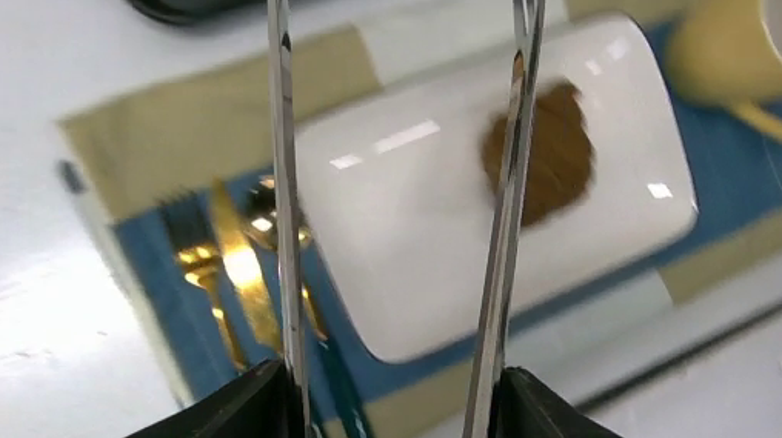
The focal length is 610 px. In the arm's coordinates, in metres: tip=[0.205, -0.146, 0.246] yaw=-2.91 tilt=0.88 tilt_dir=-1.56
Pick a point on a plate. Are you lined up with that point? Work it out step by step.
Plate: pixel (416, 274)
Going straight down, the gripper lands at: (310, 324)
Error right in the image ~ 0.062 m
Error up in the image ~ 0.032 m
Image right, in the arm's axes = (cos(yaw), sin(yaw)) = (cos(-2.91), sin(-2.91)) = (-0.973, -0.230)
Image up, in the arm's axes = (-sin(yaw), cos(yaw)) = (0.230, -0.973)
Move = error right * image right + error up * image up = 0.062 * (-0.973, -0.230) + 0.032 * (0.230, -0.973) = (-0.053, -0.045) m
New position = tip + move = (0.205, -0.146) + (-0.053, -0.045) = (0.152, -0.191) m
Length of the move = sqrt((-0.053)**2 + (-0.045)**2) = 0.070 m
Lined up (within 0.02 m)? 0.070 >= 0.02, so no
